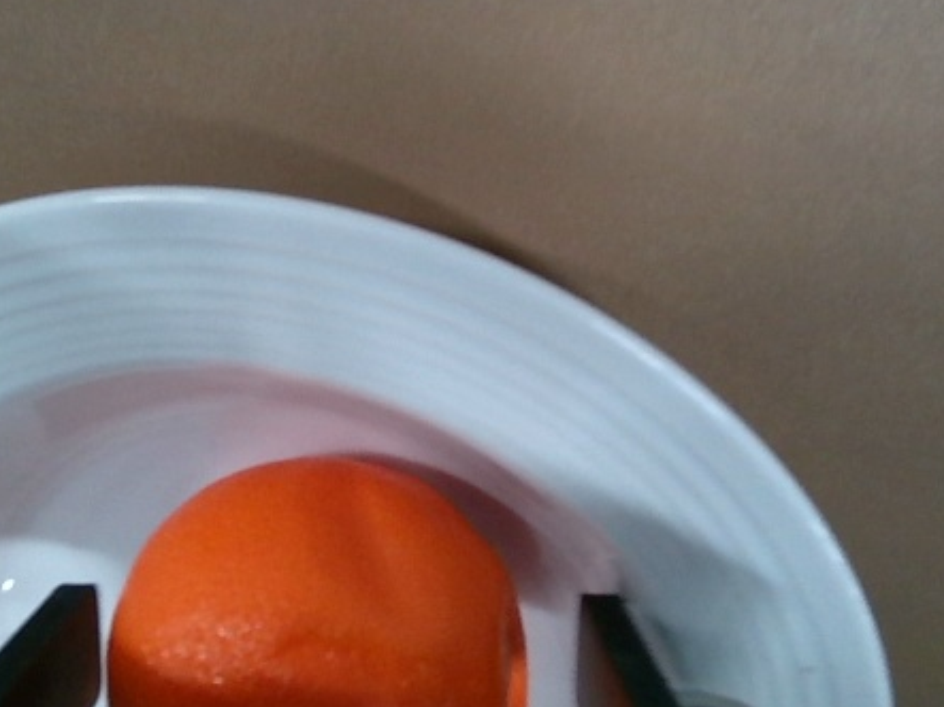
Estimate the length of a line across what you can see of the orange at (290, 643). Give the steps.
Real size: about 6.6 cm
Endpoints: (109, 643), (525, 643)
Apparent size = 525 - 109 = 416 px
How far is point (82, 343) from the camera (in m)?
0.14
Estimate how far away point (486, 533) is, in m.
0.15
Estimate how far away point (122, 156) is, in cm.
14.1
